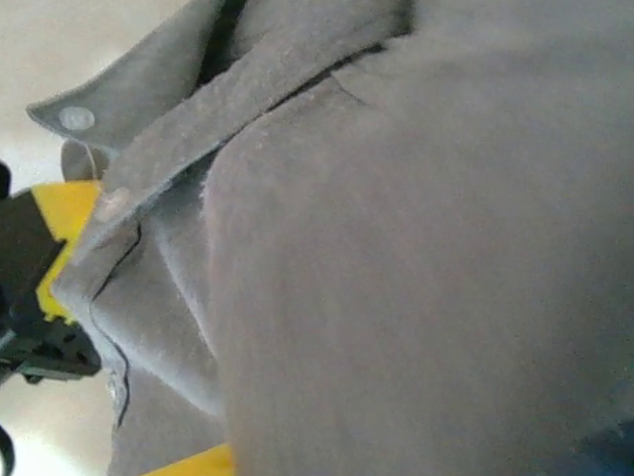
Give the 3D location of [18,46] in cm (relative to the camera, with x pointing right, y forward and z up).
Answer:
(-21.6, 38.9, 13.9)

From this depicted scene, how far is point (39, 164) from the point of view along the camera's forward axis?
1.329ft

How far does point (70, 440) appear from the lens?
447 millimetres

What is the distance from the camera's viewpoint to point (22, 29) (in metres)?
0.39

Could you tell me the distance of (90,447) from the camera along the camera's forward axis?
45.3 centimetres

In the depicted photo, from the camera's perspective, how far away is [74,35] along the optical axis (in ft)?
1.30

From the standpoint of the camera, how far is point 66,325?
0.800ft

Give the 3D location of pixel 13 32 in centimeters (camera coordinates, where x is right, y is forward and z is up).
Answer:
(-21.8, 38.6, 14.7)

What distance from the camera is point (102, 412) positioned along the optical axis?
45.1cm

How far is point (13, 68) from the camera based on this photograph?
390 millimetres

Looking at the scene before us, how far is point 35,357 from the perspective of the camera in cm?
24.1

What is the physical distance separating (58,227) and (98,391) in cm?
26.6

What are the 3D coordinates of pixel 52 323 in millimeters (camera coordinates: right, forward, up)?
(-117, 237, -38)
